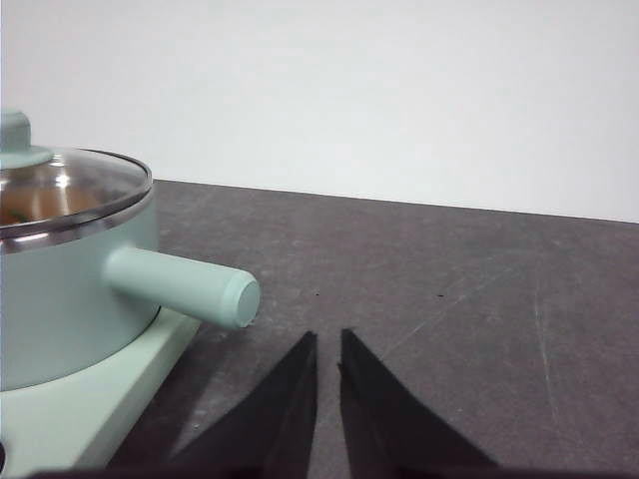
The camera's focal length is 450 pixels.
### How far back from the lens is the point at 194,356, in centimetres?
35.9 centimetres.

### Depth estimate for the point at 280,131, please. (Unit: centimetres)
72.7 centimetres.

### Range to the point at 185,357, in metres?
0.357 metres.

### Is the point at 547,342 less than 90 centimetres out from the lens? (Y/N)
Y.

